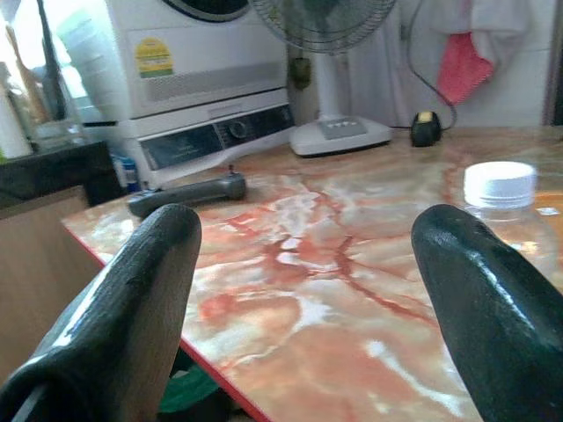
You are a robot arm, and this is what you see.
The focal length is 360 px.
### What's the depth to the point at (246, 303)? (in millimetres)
337 mm

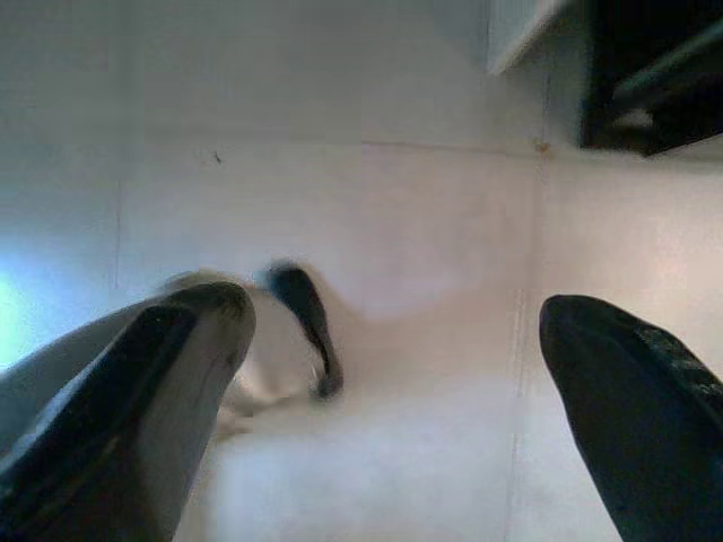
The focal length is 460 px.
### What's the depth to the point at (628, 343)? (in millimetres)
73 mm

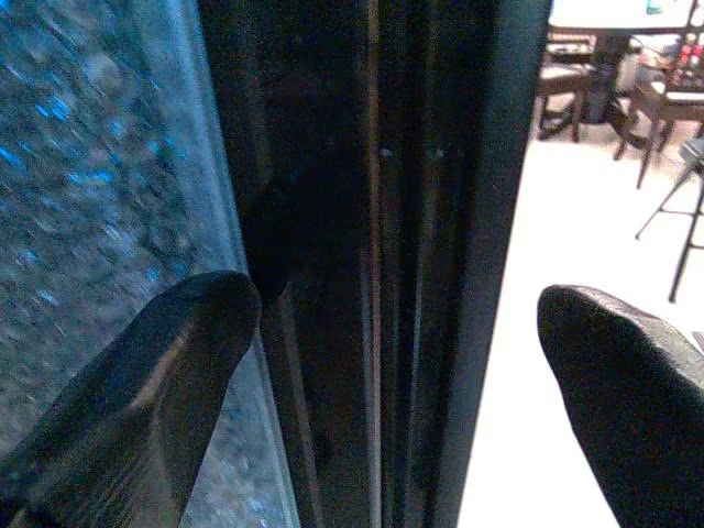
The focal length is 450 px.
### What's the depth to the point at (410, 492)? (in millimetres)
171 mm

